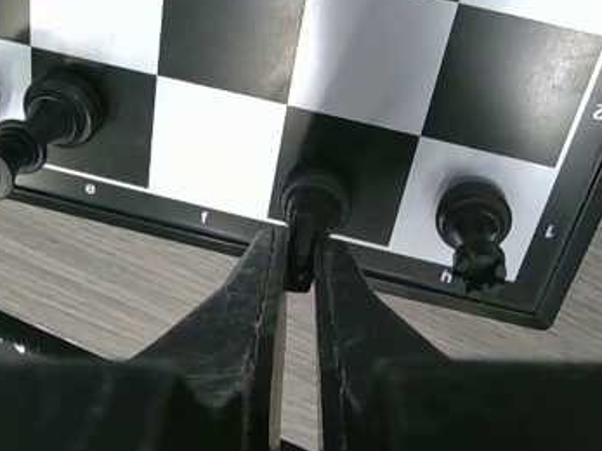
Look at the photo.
**Question:** How far from the camera would you say the point at (283,240) is?
**Answer:** 6 inches

**Question:** Would you say the point at (104,307) is behind the point at (549,295), depth-wise, from the camera's view?
**Answer:** Yep

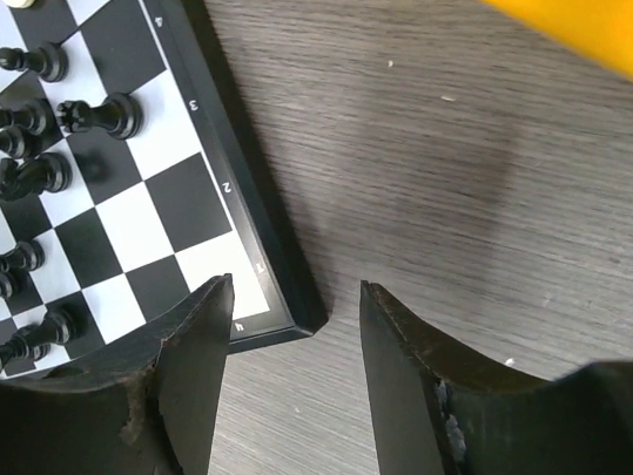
**Question:** How far from the camera would you say the point at (315,157) is?
**Answer:** 7 inches

**Question:** Would you say the point at (540,122) is behind the point at (100,167), depth-wise, from the camera's view?
**Answer:** Nope

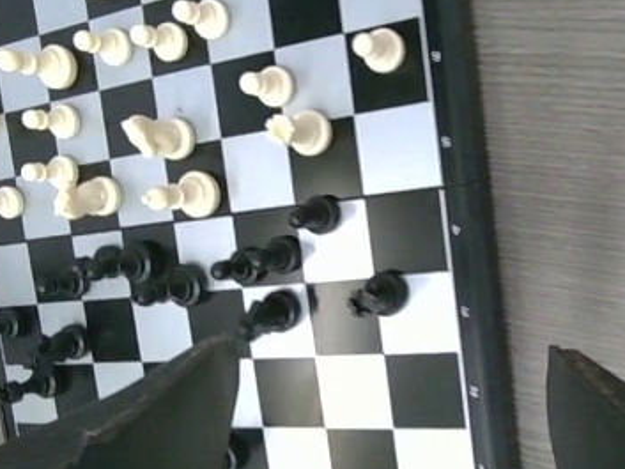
**Question:** How far from the camera would you say the point at (574,420) is?
**Answer:** 5 inches

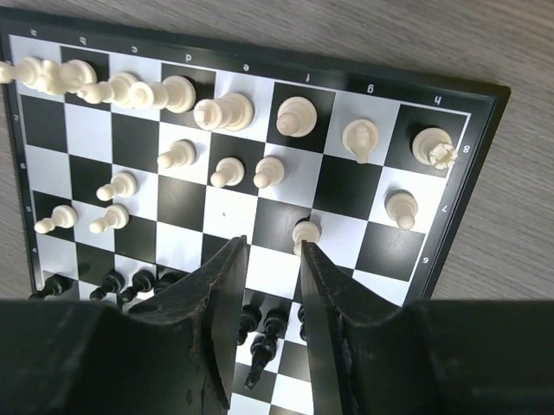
**Question:** How far from the camera would you say the point at (109,282) is?
**Answer:** 9 inches

